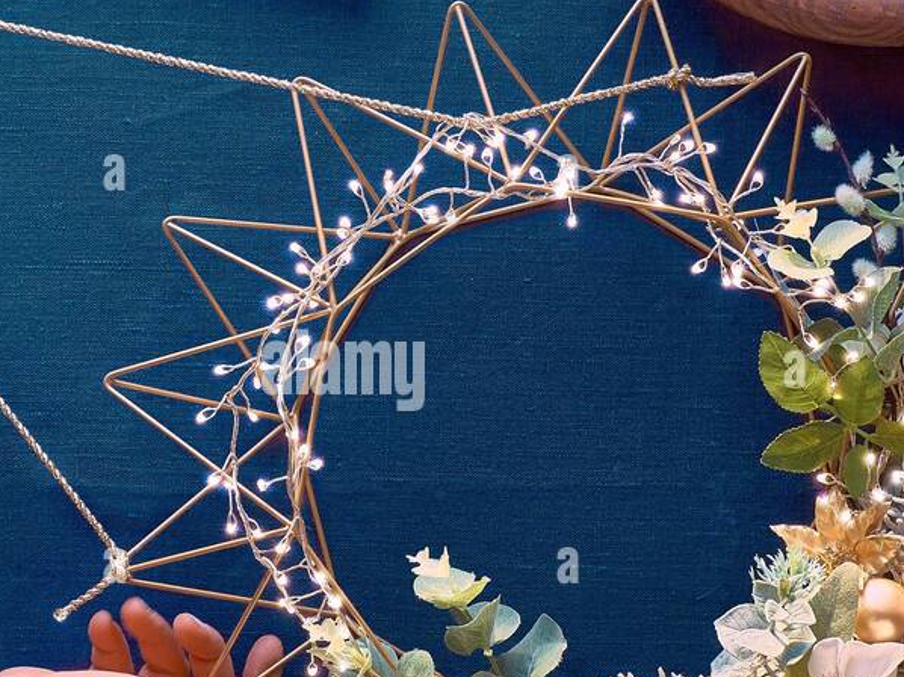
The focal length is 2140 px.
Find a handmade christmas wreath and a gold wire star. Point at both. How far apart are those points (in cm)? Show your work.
Handmade christmas wreath: at (815, 633), depth ≈ 82.4 cm
Gold wire star: at (402, 239), depth ≈ 93.7 cm
Difference across the image ≈ 22.5 cm
Depth difference = 93.7 - 82.4 = 11.3 cm
Total distance = √(difference across the image² + depth difference²) = √(22.5² + 11.3²) = 25.2 cm
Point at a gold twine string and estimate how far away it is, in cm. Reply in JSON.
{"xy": [121, 52], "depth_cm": 92.5}
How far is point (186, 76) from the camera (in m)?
0.945
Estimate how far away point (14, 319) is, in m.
0.946
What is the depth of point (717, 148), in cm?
91.8
